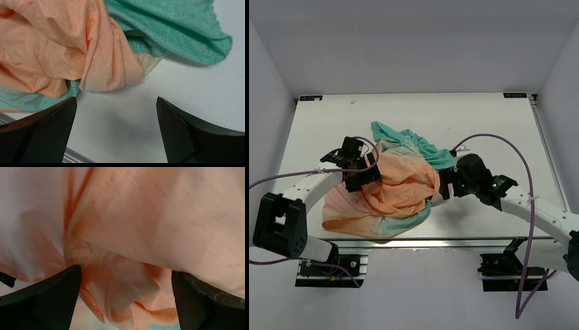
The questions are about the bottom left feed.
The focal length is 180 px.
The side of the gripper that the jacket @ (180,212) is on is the right.
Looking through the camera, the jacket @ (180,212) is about 13.2 centimeters away.
